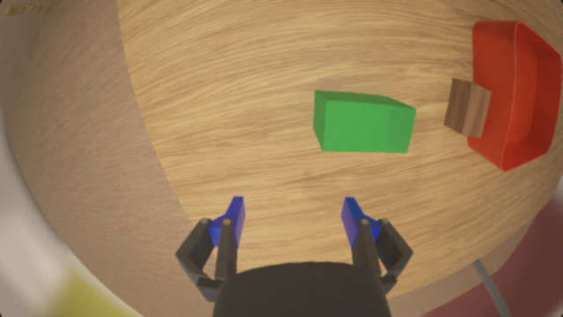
* **larger camera distance point (178,207) or the block located at (361,122):** point (178,207)
* **depth at point (212,215):** 28.9 cm
* **point (151,47) to the block located at (361,122) dist:** 24.8 cm
* **depth reading for point (148,33):** 17.1 cm
* **point (449,122) depth estimate:** 19.9 cm
